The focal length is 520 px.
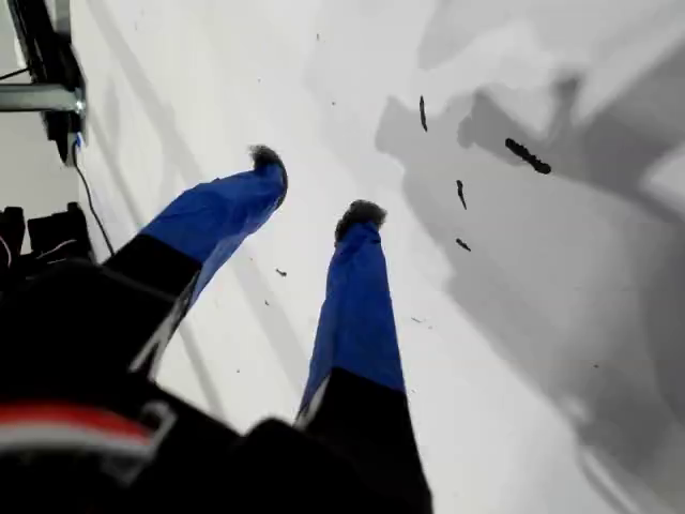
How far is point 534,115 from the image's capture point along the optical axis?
137 mm

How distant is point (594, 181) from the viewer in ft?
0.42

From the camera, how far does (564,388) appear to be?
152 millimetres

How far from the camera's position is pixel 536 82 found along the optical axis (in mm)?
134

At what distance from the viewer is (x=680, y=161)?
0.11 metres

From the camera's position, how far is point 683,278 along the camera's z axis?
11.8 centimetres
